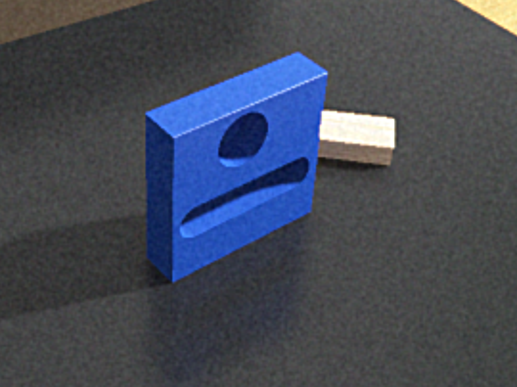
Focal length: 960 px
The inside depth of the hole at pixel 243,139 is 2.4 cm.
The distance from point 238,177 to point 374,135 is 17.1 cm.
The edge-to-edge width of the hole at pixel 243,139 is 4.2 cm.
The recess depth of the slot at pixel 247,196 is 2.2 cm.
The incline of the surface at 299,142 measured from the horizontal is 90°.
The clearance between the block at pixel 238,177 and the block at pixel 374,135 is 4.7 cm.
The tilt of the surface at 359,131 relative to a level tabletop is 0°.
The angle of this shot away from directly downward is 50°.
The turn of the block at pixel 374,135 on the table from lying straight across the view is 7°.
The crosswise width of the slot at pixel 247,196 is 2.7 cm.
